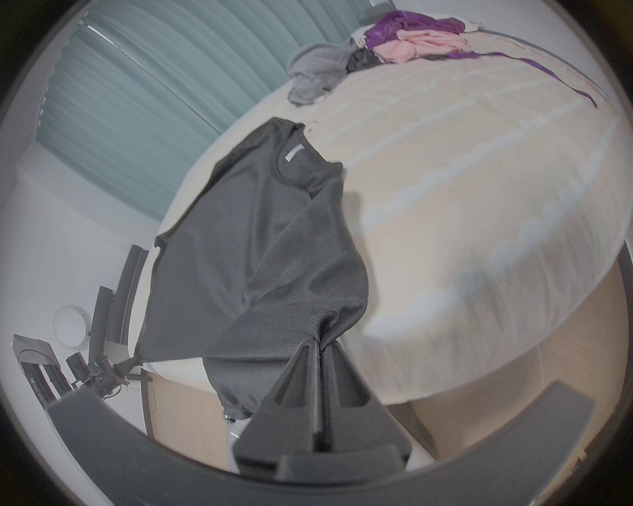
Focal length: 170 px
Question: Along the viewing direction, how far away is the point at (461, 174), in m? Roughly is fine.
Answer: 0.10 m

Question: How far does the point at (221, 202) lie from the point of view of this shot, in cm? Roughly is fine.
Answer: 29 cm

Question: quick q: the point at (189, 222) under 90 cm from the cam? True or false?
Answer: True

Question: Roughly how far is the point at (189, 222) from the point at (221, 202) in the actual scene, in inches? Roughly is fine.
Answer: 6 in

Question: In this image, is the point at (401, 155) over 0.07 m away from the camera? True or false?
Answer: True

